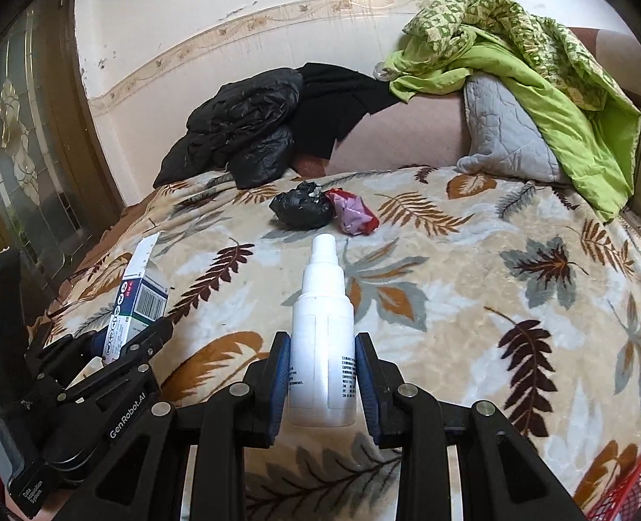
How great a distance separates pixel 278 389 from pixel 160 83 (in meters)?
1.18

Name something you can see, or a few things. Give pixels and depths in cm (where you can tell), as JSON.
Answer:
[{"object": "black crumpled bag", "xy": [301, 209], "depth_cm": 38.1}, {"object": "white spray bottle", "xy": [322, 340], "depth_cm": 10.6}, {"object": "pink wrapper", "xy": [352, 213], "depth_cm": 33.4}, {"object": "leaf-patterned bed blanket", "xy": [474, 284], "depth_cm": 25.3}, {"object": "red mesh basket", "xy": [628, 489]}]

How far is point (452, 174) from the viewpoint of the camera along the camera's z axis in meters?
0.52

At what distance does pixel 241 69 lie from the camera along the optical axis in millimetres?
730

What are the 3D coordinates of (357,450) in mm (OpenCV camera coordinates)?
(26, 130, 145)

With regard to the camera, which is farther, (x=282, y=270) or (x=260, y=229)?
(x=260, y=229)

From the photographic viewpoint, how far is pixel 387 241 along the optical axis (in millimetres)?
341

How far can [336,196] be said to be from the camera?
362mm

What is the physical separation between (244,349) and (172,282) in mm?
178

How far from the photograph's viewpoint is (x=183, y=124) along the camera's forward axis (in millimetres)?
850

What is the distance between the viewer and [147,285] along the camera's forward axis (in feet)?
0.53

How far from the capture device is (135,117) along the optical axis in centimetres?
80.5

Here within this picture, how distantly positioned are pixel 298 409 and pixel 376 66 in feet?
2.70

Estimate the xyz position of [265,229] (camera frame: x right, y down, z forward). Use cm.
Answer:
(-9.2, -5.1, 42.9)

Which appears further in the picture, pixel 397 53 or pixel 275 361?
pixel 397 53

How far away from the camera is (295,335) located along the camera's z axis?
113 mm

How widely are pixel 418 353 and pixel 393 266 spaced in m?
0.12

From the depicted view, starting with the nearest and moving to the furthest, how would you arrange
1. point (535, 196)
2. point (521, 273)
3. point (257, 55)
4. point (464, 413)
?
point (464, 413) → point (521, 273) → point (535, 196) → point (257, 55)
